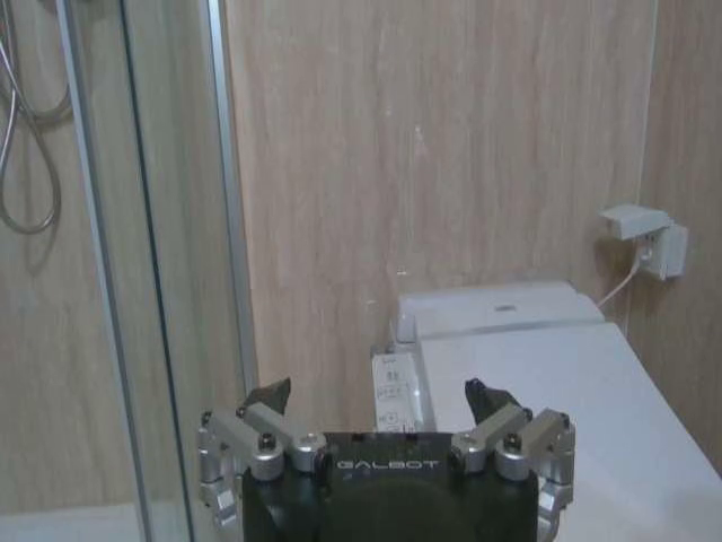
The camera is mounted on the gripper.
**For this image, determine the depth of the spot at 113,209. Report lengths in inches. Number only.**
17.6

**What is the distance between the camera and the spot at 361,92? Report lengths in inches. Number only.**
36.1

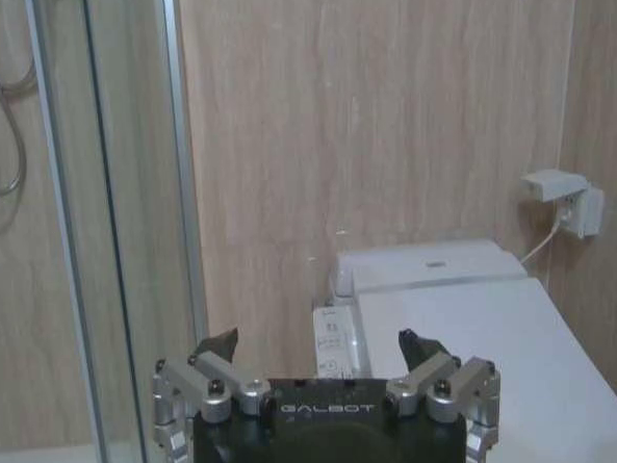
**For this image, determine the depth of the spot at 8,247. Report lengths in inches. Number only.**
35.9

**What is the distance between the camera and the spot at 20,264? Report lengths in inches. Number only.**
36.2

